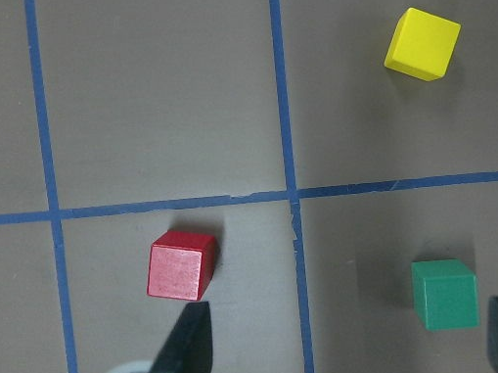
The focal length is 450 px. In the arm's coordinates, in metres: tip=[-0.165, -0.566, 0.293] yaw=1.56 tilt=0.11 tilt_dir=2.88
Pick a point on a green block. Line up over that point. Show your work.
Green block: at (443, 284)
Spot straight below the gripper: (318, 201)
Offset right in the image: about 0.111 m
Offset up in the image: about -0.071 m
Image right, in the arm's axes = (cos(yaw), sin(yaw)) = (cos(1.56), sin(1.56)) = (0.011, 1.000)
Image up, in the arm's axes = (-sin(yaw), cos(yaw)) = (-1.000, 0.011)
Move = offset right * image right + offset up * image up = 0.111 * (0.011, 1.000) + (-0.071) * (-1.000, 0.011) = (0.072, 0.110) m
Goal = tip + move = (-0.165, -0.566) + (0.072, 0.110) = (-0.093, -0.456) m
Distance to move = sqrt(0.072^2 + 0.110^2) = 0.131 m
Lined up already (within 0.02 m)? 0.131 >= 0.02, so no
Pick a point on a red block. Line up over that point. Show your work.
Red block: at (181, 256)
Spot straight below the gripper: (318, 201)
Offset right in the image: about -0.125 m
Offset up in the image: about -0.040 m
Image right, in the arm's axes = (cos(yaw), sin(yaw)) = (cos(1.56), sin(1.56)) = (0.011, 1.000)
Image up, in the arm's axes = (-sin(yaw), cos(yaw)) = (-1.000, 0.011)
Move = offset right * image right + offset up * image up = -0.125 * (0.011, 1.000) + (-0.040) * (-1.000, 0.011) = (0.039, -0.125) m
Goal = tip + move = (-0.165, -0.566) + (0.039, -0.125) = (-0.126, -0.691) m
Distance to move = sqrt(0.039^2 + (-0.125)^2) = 0.131 m
Lined up already (within 0.02 m)? 0.131 >= 0.02, so no
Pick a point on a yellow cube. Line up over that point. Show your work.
Yellow cube: at (424, 37)
Spot straight below the gripper: (318, 201)
Offset right in the image: about 0.094 m
Offset up in the image: about 0.150 m
Image right, in the arm's axes = (cos(yaw), sin(yaw)) = (cos(1.56), sin(1.56)) = (0.011, 1.000)
Image up, in the arm's axes = (-sin(yaw), cos(yaw)) = (-1.000, 0.011)
Move = offset right * image right + offset up * image up = 0.094 * (0.011, 1.000) + 0.150 * (-1.000, 0.011) = (-0.149, 0.096) m
Goal = tip + move = (-0.165, -0.566) + (-0.149, 0.096) = (-0.314, -0.470) m
Distance to move = sqrt((-0.149)^2 + 0.096^2) = 0.177 m
Lined up already (within 0.02 m)? 0.177 >= 0.02, so no
